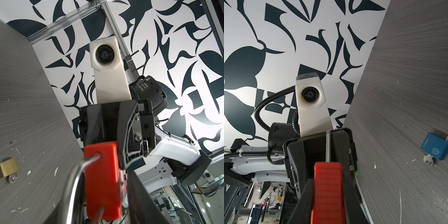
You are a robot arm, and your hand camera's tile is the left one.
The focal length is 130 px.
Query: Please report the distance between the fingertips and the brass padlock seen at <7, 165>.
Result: 27 cm
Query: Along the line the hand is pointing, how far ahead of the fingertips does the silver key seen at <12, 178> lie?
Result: 11 cm
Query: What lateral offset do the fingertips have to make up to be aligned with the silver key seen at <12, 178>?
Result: Left by 19 cm
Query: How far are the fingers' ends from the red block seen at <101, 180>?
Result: 2 cm
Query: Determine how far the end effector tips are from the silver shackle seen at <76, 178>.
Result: 3 cm
